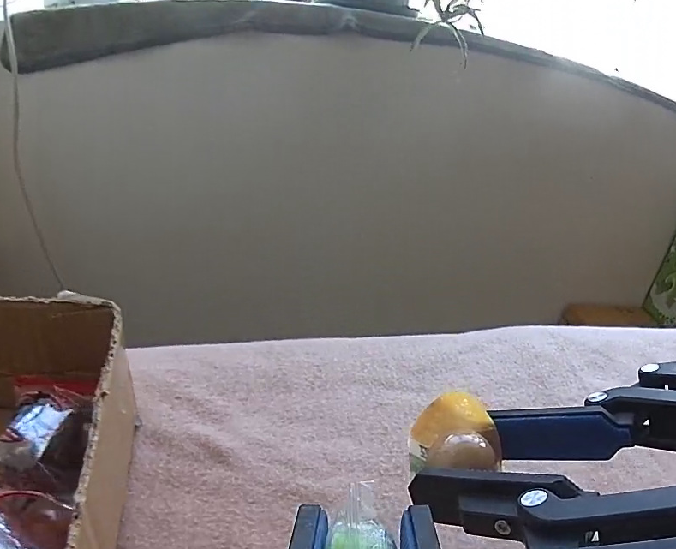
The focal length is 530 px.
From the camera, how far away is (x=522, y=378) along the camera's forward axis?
30.4cm

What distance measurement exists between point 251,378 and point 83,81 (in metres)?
0.491

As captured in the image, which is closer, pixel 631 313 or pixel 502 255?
pixel 502 255

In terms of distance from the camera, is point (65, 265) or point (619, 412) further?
point (65, 265)

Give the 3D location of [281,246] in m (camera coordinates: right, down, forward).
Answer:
(-0.078, -0.040, 0.727)

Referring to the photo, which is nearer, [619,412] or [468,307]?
[619,412]

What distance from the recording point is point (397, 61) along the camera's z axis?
64.2 centimetres

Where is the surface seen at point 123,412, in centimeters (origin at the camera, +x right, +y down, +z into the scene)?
(-9.0, 5.4, 20.1)

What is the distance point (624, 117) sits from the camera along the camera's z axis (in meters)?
0.749

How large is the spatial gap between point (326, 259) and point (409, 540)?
0.664 metres

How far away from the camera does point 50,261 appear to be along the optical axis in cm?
65.1

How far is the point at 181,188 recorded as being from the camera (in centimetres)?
65.6

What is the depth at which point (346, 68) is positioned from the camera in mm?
634

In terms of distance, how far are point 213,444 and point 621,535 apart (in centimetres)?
18.4

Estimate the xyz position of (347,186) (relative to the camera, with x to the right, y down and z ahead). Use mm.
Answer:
(12, -120, 711)

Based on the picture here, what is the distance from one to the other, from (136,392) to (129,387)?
0.119 ft

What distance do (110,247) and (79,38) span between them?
0.282m

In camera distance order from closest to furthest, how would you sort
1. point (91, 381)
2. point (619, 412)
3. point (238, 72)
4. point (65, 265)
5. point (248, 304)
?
point (619, 412)
point (91, 381)
point (238, 72)
point (65, 265)
point (248, 304)

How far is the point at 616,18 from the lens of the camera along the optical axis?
1.433 meters

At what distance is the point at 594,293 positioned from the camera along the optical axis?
0.923 meters

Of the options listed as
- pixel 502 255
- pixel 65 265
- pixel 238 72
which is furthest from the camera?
pixel 502 255

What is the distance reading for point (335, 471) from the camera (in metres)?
0.228

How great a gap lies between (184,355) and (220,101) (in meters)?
0.425
